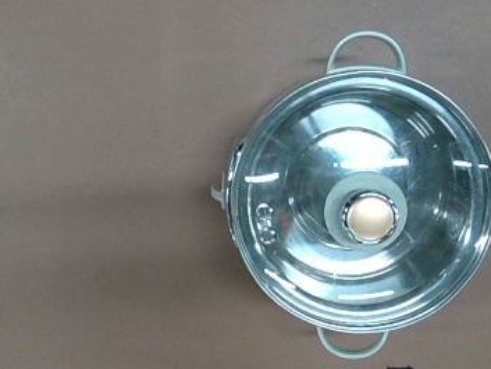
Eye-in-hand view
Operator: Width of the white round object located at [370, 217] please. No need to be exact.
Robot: around 4 cm
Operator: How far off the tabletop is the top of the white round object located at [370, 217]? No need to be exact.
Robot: around 18 cm
